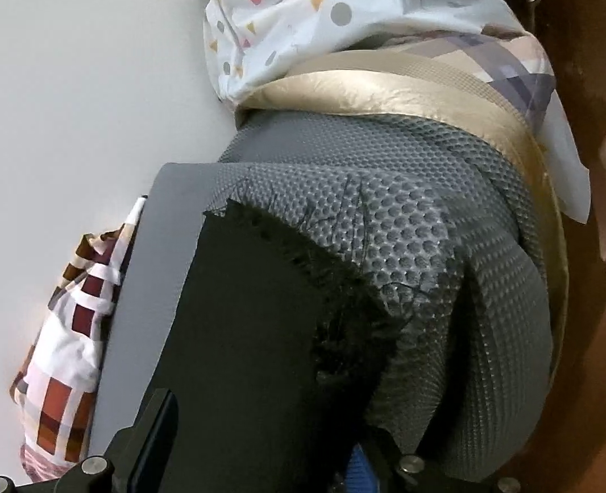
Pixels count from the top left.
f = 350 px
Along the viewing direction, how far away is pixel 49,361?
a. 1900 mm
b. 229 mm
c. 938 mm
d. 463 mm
d. 463 mm
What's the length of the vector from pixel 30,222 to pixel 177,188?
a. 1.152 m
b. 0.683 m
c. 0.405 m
c. 0.405 m
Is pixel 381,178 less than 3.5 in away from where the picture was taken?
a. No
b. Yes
a. No
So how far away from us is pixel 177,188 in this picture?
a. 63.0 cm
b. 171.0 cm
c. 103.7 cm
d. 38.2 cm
d. 38.2 cm
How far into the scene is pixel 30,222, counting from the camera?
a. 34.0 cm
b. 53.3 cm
b. 53.3 cm
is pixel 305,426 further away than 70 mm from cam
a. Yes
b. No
a. Yes
